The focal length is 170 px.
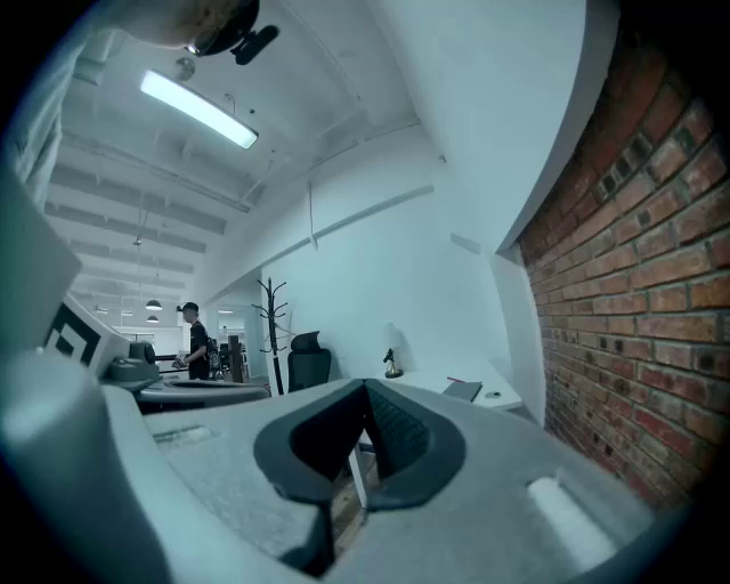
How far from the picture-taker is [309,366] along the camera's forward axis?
1379 millimetres

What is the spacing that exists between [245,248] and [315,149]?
1987mm

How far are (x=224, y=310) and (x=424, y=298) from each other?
4.713 m

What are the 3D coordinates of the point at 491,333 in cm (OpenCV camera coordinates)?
(87.0, 28.2, 100.6)

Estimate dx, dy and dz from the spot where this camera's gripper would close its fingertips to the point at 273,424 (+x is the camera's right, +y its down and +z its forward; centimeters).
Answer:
(-2.8, -0.2, -5.5)

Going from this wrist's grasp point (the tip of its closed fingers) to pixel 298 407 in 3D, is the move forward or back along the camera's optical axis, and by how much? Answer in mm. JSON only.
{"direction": "back", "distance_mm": 39}

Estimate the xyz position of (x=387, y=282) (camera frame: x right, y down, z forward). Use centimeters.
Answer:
(19.5, -8.4, 142.2)

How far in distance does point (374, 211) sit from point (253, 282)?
246.8 centimetres

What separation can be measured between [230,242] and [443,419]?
4.330 m

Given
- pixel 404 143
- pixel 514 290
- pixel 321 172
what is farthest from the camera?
pixel 321 172

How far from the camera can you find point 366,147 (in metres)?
1.676

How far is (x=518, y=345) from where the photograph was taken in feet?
2.620

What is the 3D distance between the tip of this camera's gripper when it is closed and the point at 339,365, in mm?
1571

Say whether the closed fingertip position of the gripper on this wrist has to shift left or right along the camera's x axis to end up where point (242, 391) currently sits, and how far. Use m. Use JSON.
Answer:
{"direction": "left", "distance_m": 0.089}

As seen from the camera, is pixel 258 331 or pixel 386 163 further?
pixel 258 331

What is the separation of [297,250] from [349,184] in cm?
100.2

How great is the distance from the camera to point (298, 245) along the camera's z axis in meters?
1.993

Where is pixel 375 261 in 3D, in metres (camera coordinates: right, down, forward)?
(0.106, -0.271, 1.499)

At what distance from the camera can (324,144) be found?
1.899 m

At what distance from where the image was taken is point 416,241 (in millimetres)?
1350

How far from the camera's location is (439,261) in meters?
1.244

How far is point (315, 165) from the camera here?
202.1 centimetres

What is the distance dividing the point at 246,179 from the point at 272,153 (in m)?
0.725

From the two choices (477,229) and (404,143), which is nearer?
(477,229)

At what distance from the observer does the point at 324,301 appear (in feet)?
5.611

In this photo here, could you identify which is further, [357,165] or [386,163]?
[357,165]

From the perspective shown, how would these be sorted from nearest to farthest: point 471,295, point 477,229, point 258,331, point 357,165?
point 477,229
point 471,295
point 357,165
point 258,331
